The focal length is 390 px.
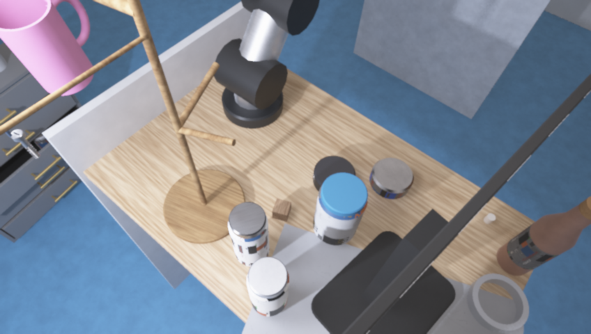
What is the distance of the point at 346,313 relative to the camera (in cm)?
66.1

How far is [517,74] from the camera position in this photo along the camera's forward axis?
7.435 feet

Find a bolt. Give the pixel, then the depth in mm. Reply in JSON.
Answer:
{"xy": [21, 138], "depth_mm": 313}

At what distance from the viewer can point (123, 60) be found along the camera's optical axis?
2199 mm

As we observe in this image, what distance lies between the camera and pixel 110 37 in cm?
229.5

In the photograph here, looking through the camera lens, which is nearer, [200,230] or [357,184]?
[357,184]

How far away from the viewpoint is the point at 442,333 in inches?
25.96

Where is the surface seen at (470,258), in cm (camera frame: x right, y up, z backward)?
(33.0, -17.2, -73.4)

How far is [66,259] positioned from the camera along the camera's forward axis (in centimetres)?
159.0

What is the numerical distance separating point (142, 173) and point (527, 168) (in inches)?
72.25

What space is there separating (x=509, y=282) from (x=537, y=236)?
0.374 ft

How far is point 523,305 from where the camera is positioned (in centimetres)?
66.6

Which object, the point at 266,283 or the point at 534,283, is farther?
the point at 534,283

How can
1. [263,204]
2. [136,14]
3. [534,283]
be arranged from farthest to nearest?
[534,283] → [263,204] → [136,14]

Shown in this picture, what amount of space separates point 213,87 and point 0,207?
1.034 meters

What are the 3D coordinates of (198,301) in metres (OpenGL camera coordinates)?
(-0.377, -0.526, -1.522)

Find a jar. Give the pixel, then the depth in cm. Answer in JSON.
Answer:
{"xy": [249, 232], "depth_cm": 58.8}

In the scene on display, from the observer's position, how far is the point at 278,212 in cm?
73.6

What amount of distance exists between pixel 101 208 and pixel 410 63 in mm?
1685
